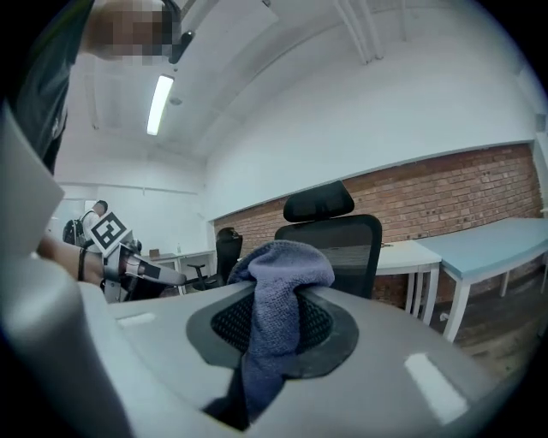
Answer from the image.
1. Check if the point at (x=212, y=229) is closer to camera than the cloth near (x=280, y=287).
No.
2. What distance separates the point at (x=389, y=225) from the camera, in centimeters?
91.8 cm.
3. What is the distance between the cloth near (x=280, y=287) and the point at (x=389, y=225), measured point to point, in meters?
1.275 m.
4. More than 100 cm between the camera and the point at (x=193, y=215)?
Yes.
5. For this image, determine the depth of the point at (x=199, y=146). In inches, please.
99.1 in.
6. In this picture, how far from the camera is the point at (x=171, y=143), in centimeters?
219.2 cm.
